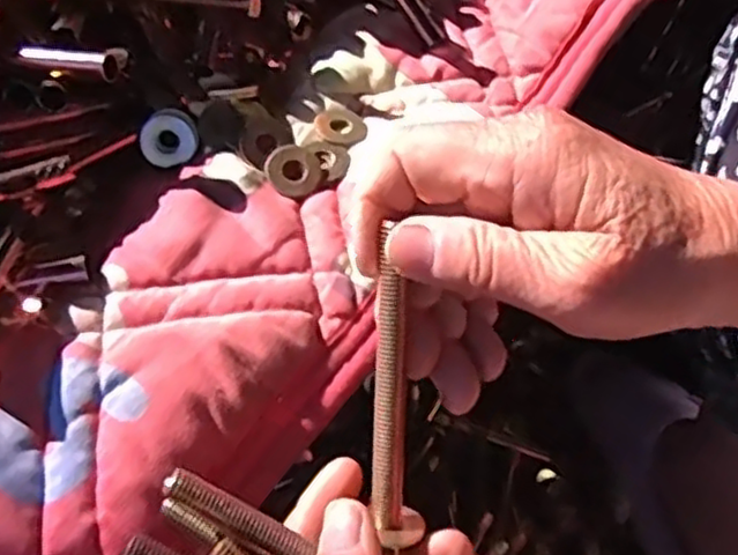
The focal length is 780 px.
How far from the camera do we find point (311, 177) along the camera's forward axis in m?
0.353

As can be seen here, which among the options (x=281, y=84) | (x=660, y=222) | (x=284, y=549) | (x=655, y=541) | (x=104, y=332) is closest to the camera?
(x=660, y=222)

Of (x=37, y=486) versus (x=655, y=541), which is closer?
(x=37, y=486)

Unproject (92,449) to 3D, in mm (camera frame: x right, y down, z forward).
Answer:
(-99, 61, 279)

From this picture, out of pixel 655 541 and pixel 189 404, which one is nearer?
pixel 189 404

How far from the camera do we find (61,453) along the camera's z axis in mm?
275

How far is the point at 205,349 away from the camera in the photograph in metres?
0.298

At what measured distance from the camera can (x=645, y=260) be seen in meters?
0.205

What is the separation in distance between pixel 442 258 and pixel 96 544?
0.513 feet

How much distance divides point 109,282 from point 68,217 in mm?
46

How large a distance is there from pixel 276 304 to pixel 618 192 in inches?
6.07

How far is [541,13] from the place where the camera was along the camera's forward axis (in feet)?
1.351

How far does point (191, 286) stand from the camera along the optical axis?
1.035 feet

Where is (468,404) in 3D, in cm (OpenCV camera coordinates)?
(3.2, 4.1, 25.2)

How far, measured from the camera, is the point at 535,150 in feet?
0.683

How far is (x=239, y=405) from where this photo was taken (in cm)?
29.6

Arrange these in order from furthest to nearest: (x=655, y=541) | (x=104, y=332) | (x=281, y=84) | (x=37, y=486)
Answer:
(x=655, y=541)
(x=281, y=84)
(x=104, y=332)
(x=37, y=486)

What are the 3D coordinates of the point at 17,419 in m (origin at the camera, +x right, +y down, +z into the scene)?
(-0.125, 0.050, 0.276)

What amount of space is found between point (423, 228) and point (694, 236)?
0.237ft

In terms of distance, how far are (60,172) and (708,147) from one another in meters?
0.316

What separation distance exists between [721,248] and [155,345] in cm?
19.6

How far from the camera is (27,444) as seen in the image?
0.273 metres

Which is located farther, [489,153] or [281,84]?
[281,84]
